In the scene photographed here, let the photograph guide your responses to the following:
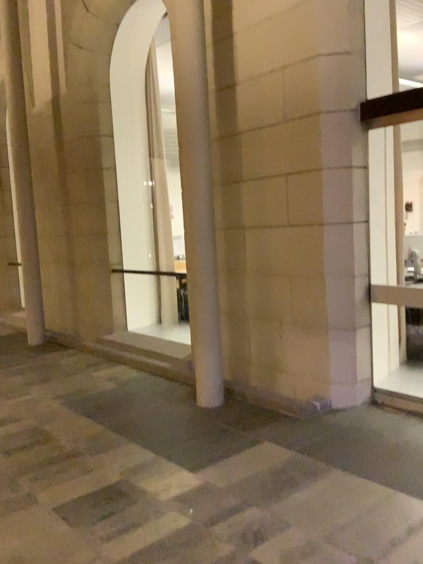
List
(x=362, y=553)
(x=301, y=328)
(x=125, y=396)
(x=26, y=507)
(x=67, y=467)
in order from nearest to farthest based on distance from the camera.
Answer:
(x=362, y=553)
(x=26, y=507)
(x=67, y=467)
(x=301, y=328)
(x=125, y=396)

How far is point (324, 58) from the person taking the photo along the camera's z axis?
375 cm

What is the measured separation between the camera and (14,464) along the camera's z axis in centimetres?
332

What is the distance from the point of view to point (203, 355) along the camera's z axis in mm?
4137

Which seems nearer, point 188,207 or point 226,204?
point 188,207

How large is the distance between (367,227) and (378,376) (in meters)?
1.15

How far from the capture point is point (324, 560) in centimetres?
225

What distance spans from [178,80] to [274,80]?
0.73 meters

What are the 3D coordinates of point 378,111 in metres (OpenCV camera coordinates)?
(1.16, -1.20, 3.76)

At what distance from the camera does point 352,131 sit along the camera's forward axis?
3851 millimetres

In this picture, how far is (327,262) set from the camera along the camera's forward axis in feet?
12.8

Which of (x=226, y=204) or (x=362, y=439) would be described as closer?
(x=362, y=439)

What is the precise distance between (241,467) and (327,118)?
240cm

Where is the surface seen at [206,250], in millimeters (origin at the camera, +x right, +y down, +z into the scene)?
(-41, -244, 4098)

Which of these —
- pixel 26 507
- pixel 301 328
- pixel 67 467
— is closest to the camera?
pixel 26 507

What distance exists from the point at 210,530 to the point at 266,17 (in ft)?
11.6

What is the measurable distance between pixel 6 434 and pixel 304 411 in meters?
2.15

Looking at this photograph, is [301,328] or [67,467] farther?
[301,328]

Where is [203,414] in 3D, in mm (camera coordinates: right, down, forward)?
(-59, 982, 4017)

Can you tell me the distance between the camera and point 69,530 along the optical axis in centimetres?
256

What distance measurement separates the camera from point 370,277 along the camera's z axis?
4.13 metres

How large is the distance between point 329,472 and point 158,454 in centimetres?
104

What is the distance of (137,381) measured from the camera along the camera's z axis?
491 cm
